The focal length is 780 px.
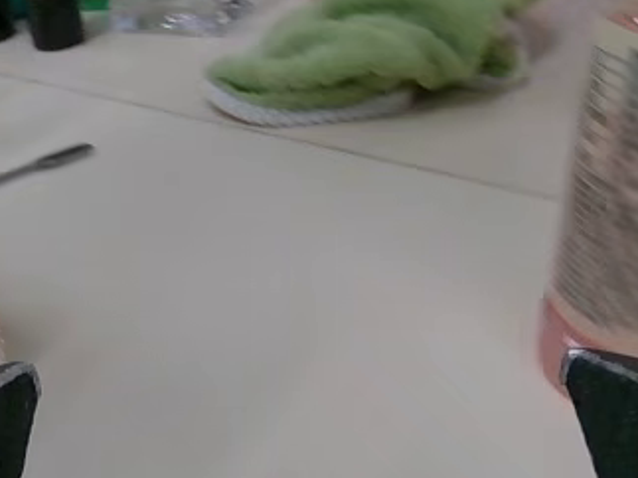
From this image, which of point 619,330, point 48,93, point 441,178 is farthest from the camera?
point 48,93

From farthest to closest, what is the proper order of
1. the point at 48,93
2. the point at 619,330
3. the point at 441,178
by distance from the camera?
1. the point at 48,93
2. the point at 441,178
3. the point at 619,330

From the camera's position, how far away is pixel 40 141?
16.39 inches

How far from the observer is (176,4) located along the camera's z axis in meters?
0.56

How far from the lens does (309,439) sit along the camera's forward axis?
219mm

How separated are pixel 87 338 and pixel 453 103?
0.24 meters

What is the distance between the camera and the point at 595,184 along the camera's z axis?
0.662 ft

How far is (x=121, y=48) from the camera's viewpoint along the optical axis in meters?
0.55

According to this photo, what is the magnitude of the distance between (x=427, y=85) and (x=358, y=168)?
68mm

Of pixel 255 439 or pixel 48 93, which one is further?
pixel 48 93

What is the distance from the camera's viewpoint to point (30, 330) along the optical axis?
26.9 cm

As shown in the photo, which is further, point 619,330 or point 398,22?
point 398,22

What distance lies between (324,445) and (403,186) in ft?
0.51

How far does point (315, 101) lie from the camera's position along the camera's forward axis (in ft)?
1.33

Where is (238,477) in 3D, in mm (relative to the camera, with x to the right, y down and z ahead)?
(-22, 65, 207)

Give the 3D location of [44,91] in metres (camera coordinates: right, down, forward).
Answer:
(-0.171, -0.092, 0.481)

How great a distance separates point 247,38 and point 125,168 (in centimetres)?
19.7

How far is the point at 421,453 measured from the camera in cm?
21.4

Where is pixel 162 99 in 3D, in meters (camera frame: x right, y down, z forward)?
(-0.091, -0.081, 0.458)

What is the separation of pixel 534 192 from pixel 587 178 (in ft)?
0.43

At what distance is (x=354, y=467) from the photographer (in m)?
0.21

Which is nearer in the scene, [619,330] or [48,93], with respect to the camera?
[619,330]

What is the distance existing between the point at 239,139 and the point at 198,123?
0.04 meters
